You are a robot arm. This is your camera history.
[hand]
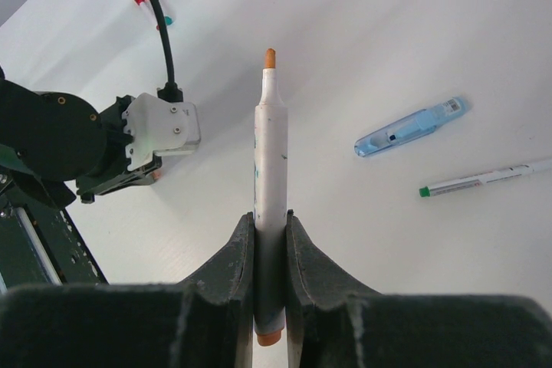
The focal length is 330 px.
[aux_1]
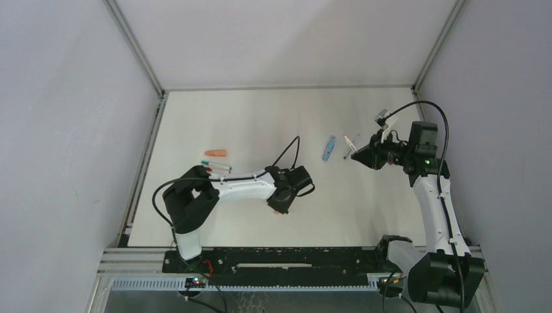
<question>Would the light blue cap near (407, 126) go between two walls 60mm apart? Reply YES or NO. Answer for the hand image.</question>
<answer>YES</answer>
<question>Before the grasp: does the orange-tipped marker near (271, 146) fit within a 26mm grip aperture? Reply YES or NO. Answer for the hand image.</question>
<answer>YES</answer>
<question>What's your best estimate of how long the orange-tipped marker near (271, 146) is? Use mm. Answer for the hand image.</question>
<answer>approximately 107mm</answer>
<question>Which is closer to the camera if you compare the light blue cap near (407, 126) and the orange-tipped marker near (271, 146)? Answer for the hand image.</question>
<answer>the orange-tipped marker</answer>
